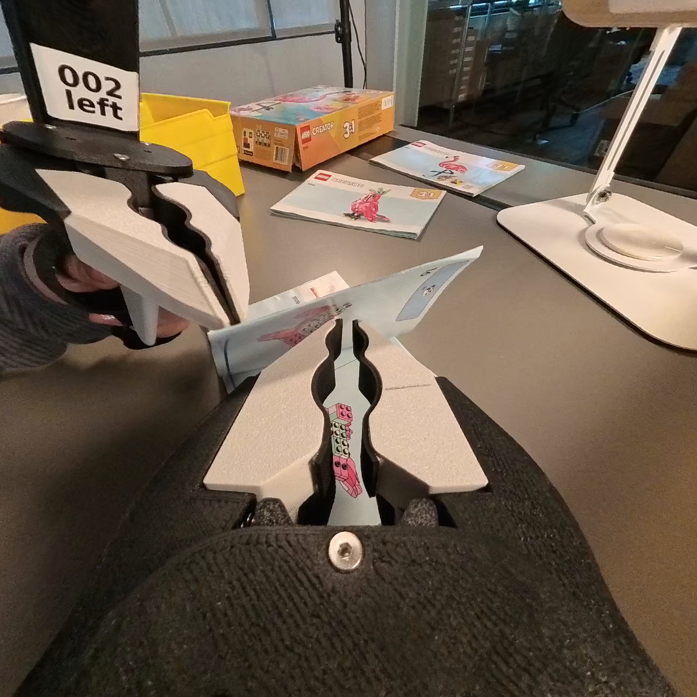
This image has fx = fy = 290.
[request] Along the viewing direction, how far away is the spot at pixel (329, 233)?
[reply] 33.5 centimeters
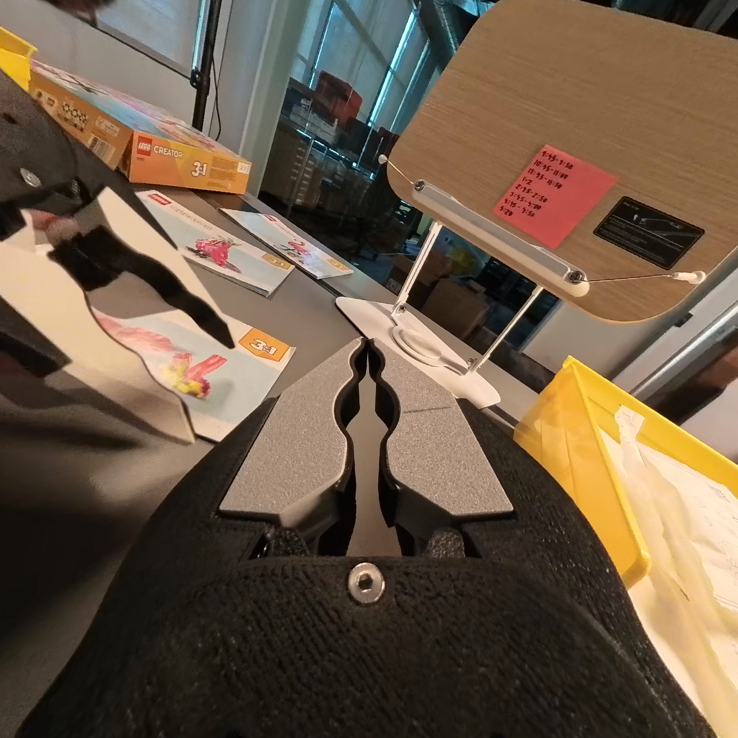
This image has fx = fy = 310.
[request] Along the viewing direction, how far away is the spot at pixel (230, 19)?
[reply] 258.9 centimeters
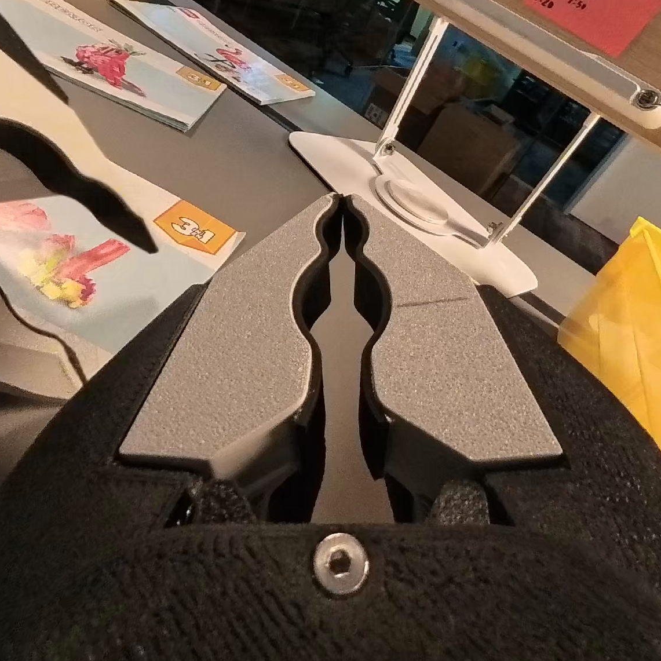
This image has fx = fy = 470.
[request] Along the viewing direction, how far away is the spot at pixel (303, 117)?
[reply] 44.4 centimeters
